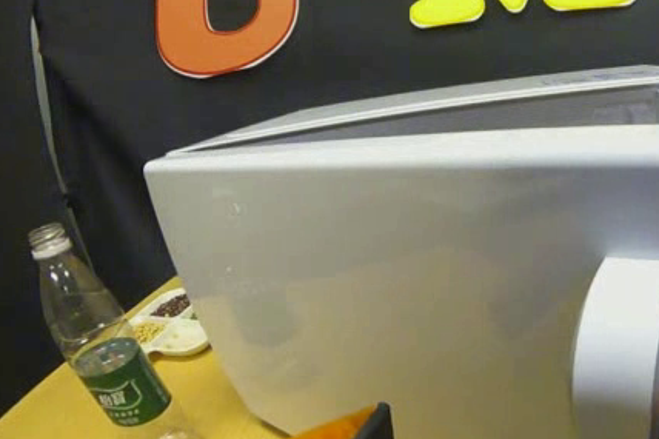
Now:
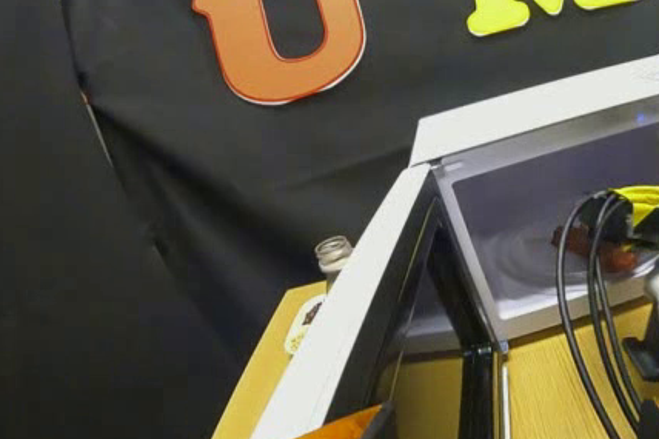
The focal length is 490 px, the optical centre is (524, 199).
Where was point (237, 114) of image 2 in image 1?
[164, 83]
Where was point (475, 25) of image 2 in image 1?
[418, 14]
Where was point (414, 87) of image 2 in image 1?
[343, 76]
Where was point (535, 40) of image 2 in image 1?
[488, 40]
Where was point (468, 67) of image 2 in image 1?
[405, 60]
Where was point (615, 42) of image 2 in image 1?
[582, 51]
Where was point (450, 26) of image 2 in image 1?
[391, 13]
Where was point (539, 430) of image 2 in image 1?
out of view
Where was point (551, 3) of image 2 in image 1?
out of view
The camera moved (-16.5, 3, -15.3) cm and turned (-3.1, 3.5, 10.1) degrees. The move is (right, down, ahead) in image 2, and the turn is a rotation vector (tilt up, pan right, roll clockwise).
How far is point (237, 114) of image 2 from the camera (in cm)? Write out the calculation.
Match in image 1: (164, 83)
Lens distortion: too large to triangulate
Depth by eye ≈ 71.7 cm
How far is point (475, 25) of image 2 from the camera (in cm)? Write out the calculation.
Match in image 1: (418, 14)
Lens distortion: too large to triangulate
Depth by eye ≈ 78.4 cm
